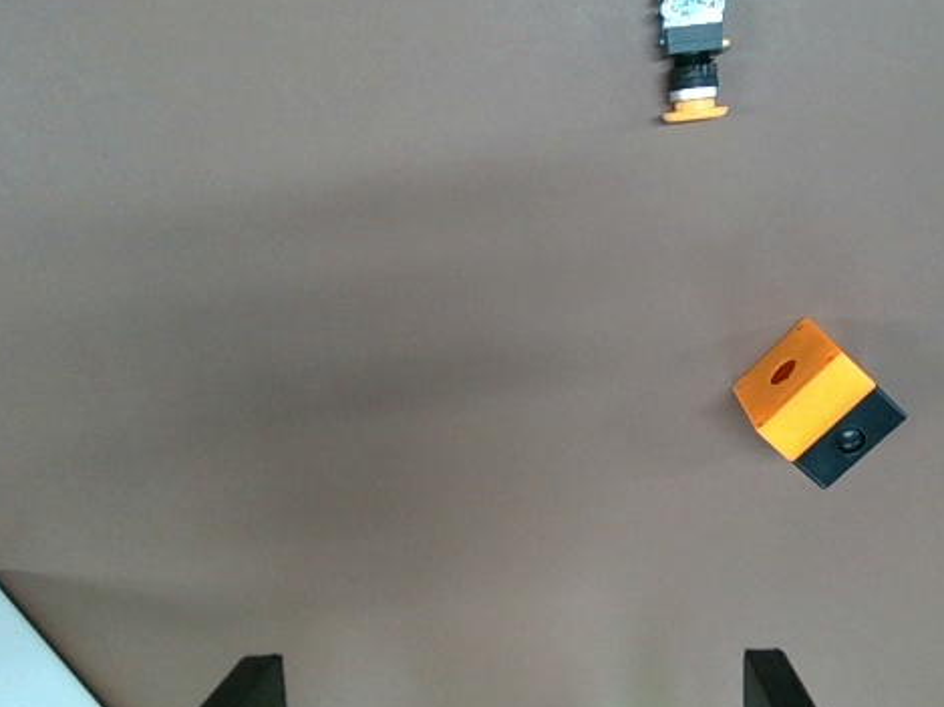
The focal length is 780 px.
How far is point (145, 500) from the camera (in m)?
0.578
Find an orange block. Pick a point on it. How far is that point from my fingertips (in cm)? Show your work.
Where the fingertips would meet: at (515, 665), depth ~ 16.4 cm
Orange block: at (796, 393), depth ~ 47.9 cm
Forward = object depth - fingertip depth = 47.9 - 16.4 = 31.5 cm
Right of the fingertips ~ 15.2 cm
Down from the fingertips ~ -5.2 cm
Straight-line distance = sqrt(forward**2 + right**2 + down**2) = sqrt(31.5**2 + 15.2**2 + (-5.2)**2) = 35.4 cm
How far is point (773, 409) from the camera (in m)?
0.488
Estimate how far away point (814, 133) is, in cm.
48.7
